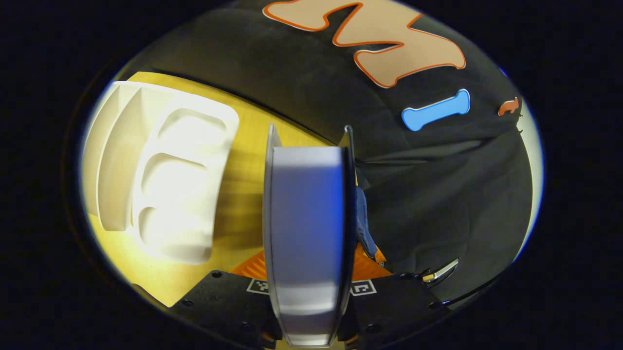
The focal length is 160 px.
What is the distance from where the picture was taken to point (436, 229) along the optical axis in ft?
1.83

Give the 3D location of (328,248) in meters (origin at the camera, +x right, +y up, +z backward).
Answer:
(0.008, -0.042, -0.075)

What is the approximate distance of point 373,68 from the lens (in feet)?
0.74

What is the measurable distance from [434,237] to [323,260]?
0.92m

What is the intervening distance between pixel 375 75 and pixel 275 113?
0.33m

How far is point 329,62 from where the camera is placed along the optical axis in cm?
23.5

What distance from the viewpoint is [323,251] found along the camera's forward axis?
0.246 feet

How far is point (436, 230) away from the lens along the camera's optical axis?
0.57 m

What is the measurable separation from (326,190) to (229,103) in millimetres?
434

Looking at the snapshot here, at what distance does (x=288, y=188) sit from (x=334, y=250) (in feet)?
0.15

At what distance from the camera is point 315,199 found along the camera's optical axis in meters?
0.08

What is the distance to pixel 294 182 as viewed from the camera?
8.1cm

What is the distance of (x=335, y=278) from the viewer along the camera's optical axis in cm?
7.2

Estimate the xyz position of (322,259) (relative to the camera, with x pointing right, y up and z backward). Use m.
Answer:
(0.006, -0.050, -0.074)
